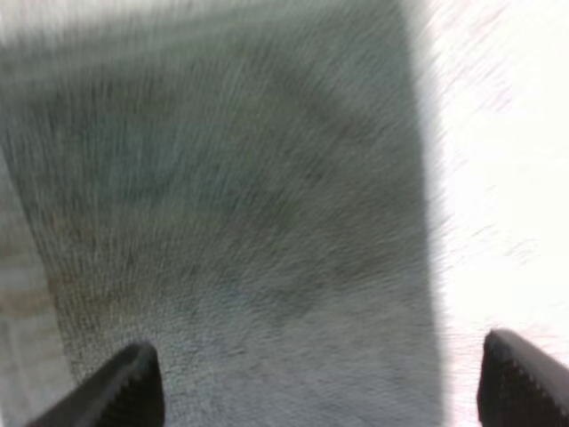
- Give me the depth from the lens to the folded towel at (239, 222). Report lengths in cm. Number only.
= 17.1
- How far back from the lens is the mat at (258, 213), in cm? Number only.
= 17.1
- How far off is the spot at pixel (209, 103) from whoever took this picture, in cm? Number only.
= 16.1
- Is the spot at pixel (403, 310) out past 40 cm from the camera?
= Nope
